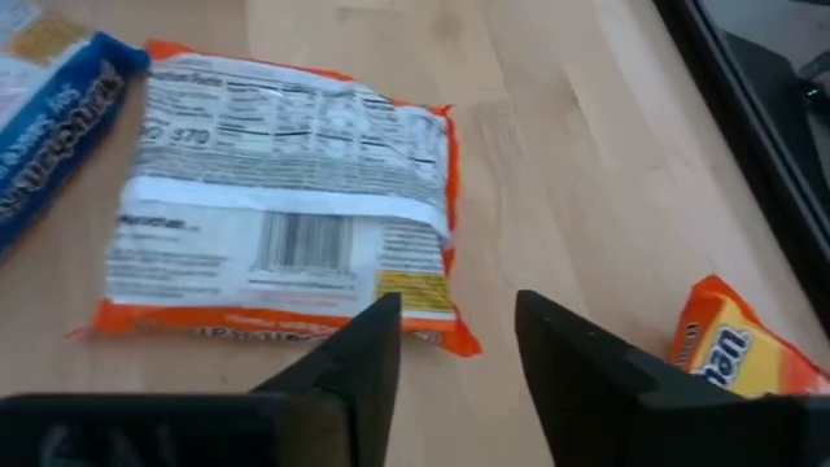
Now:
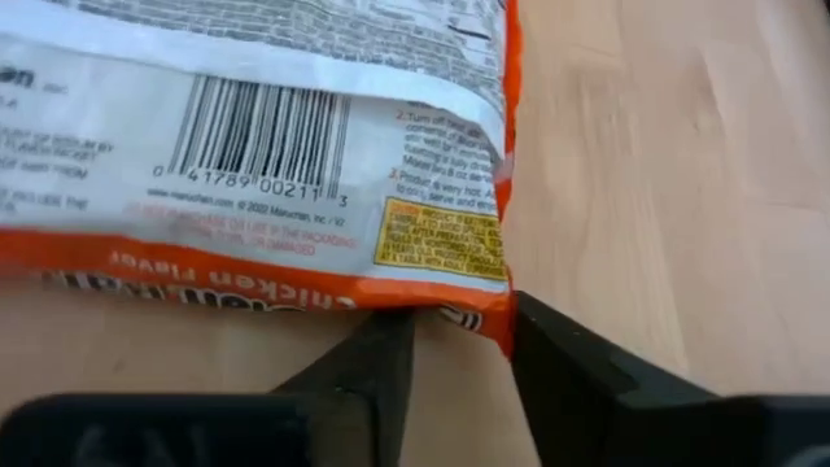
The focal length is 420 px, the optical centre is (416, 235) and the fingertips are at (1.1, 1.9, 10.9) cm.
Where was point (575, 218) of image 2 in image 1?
[490, 212]
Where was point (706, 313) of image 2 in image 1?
[591, 262]
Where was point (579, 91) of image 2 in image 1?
[479, 123]
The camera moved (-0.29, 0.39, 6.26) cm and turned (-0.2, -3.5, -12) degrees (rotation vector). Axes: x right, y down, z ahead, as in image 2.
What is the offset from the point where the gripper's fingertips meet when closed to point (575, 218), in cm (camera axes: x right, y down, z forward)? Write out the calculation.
Same point in image 1: (490, 212)
Lens distortion: small
Without the rotation = (490, 212) rotated by (0.2, 3.5, 12) degrees = (520, 229)
Parallax in x = 520 − 575 = -55 px
Pixels from centre = 520 − 416 = 104 px
Depth = (focal length × move right − pixels from centre × move ahead) ÷ parallax = (420 × (-0.29) − 104 × 6.26) ÷ (-55) = (-121.8 − 651.04) ÷ (-55) = -772.84 ÷ (-55) = 14.1 cm
Right of the camera = (x − centre x) × depth ÷ focal length = (575 − 416) × 14.1 ÷ 420 = 5.3 cm
Down from the camera = (y − centre y) × depth ÷ focal length = (218 − 235) × 14.1 ÷ 420 = -0.6 cm
From the fingertips = (right, down, depth) − fingertips = (5.3, -0.6, 14.1) − (1.1, 1.9, 10.9) = (4.2, -2.5, 3.2) cm
Would closing now pinch that exact spot? no
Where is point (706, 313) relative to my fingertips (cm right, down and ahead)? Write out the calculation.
Same point in image 1: (591, 262)
Lens distortion: small
Without the rotation = (591, 262) rotated by (0.2, 3.5, 12) degrees = (612, 301)
Parallax in x = 612 − 706 = -94 px
Pixels from centre = 612 − 416 = 196 px
Depth = (focal length × move right − pixels from centre × move ahead) ÷ parallax = (420 × (-0.29) − 196 × 6.26) ÷ (-94) = (-121.8 − 1226.96) ÷ (-94) = -1348.76 ÷ (-94) = 14.3 cm
Right of the camera ≈ 10.0 cm
Down from the camera ≈ 2.7 cm
From the fingertips = (right, down, depth) − fingertips = (10.0, 2.7, 14.3) − (1.1, 1.9, 10.9) = (8.9, 0.8, 3.4) cm
Would closing now pinch that exact spot? no
